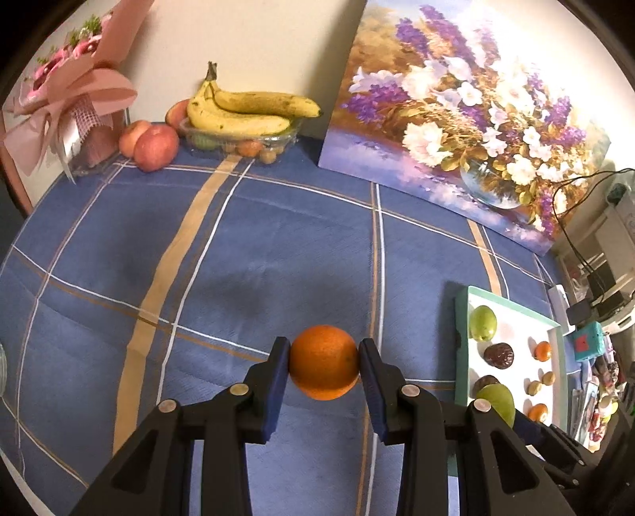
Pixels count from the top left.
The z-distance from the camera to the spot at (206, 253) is 9.4 inches.
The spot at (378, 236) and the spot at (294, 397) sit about 8.5 inches from each other.
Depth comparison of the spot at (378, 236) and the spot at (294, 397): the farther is the spot at (378, 236).
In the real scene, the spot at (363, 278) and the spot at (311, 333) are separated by 6.6 inches, point to point.
